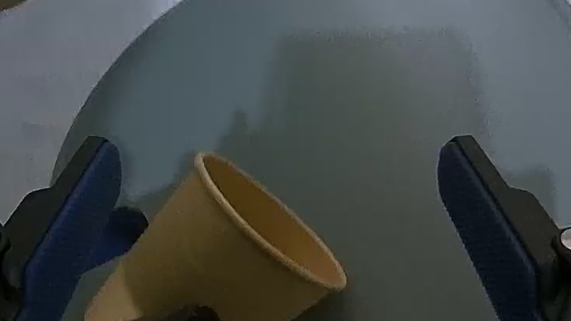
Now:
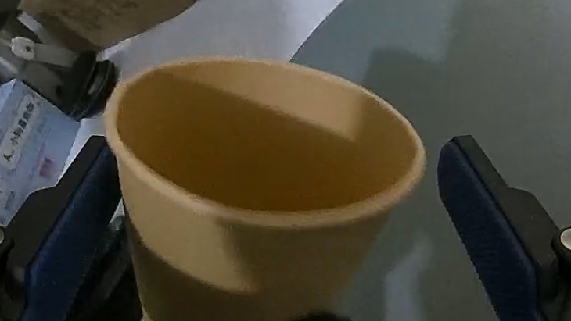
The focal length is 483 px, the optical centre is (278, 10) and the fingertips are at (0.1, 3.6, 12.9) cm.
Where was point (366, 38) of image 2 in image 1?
[197, 41]
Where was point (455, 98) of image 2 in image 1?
[289, 103]
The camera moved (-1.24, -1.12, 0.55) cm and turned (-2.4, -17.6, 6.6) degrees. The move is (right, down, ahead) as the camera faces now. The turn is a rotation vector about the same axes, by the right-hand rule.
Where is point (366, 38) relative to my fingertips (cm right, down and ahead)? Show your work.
In image 1: (197, 41)
Lens distortion: too large to triangulate
Estimated depth ≈ 30.7 cm
Right of the camera = (x − centre x) × depth ÷ focal length = (366 − 278) × 30.7 ÷ 483 = 5.6 cm
Down from the camera = (y − centre y) × depth ÷ focal length = (38 − 10) × 30.7 ÷ 483 = 1.8 cm
Offset = (right, down, depth) − fingertips = (5.6, 1.8, 30.7) − (0.1, 3.6, 12.9) = (5.5, -1.8, 17.8) cm
Between the fingers? no
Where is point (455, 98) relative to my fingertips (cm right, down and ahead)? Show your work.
In image 1: (289, 103)
Lens distortion: too large to triangulate
Estimated depth ≈ 22.6 cm
Right of the camera ≈ 8.8 cm
Down from the camera ≈ 4.4 cm
Offset = (right, down, depth) − fingertips = (8.8, 4.4, 22.6) − (0.1, 3.6, 12.9) = (8.7, 0.8, 9.7) cm
Between the fingers? no
